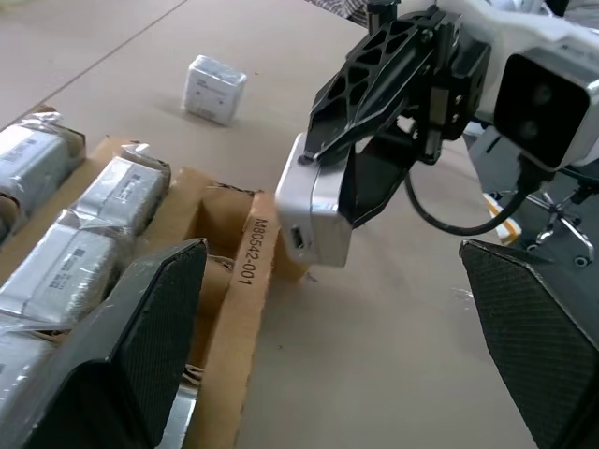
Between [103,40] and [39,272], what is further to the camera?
[103,40]

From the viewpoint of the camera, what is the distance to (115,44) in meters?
0.324

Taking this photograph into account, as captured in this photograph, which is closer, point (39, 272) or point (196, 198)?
point (39, 272)

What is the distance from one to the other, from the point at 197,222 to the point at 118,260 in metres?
0.054

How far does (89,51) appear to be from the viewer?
0.997 feet

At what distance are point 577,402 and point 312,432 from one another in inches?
5.15

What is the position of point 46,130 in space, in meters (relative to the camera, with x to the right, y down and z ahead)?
(-0.117, -0.044, 0.169)

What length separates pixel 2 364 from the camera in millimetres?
104

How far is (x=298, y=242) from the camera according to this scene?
0.130m

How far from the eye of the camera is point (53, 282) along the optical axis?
0.406 ft

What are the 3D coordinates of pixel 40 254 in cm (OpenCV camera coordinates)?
(-9.1, 1.0, 12.8)

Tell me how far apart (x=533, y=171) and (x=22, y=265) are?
206 millimetres

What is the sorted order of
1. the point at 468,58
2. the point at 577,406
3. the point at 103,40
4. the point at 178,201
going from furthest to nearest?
1. the point at 103,40
2. the point at 178,201
3. the point at 468,58
4. the point at 577,406

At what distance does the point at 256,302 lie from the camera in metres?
0.161

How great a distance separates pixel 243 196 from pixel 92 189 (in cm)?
6.9

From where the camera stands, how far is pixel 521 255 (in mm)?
80

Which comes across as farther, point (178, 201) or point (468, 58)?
point (178, 201)

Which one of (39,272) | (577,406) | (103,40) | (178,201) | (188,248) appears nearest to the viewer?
(577,406)

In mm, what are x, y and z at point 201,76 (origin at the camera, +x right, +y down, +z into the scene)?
(-73, -112, 274)

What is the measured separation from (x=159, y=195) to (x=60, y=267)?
61mm

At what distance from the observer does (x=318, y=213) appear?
11.7 centimetres

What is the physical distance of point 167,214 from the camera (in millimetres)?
177

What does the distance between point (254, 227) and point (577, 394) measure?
5.89 inches
